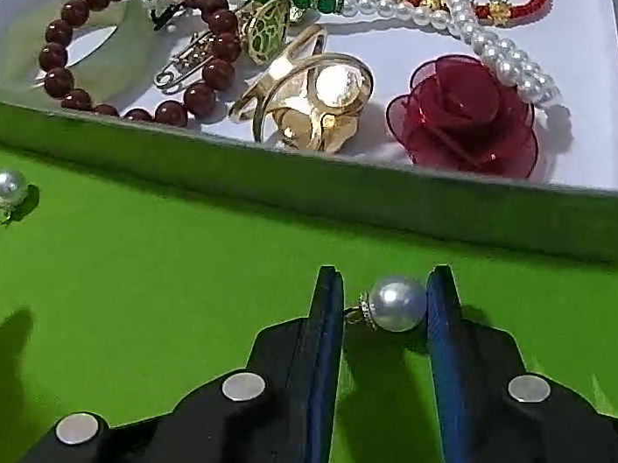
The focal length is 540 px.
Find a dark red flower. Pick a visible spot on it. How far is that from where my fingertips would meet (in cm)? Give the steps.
Where the fingertips would meet: at (384, 303), depth ≈ 12.9 cm
Dark red flower: at (456, 118), depth ≈ 15.0 cm
Ahead = object depth - fingertip depth = 15.0 - 12.9 = 2.1 cm
Right of the fingertips ≈ 2.0 cm
Down from the fingertips ≈ -4.6 cm
Total distance = √(ahead² + right² + down²) = √(2.1² + 2.0² + (-4.6)²) = 5.4 cm
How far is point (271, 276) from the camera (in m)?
0.143
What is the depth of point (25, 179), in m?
0.166
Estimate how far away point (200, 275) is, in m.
0.144
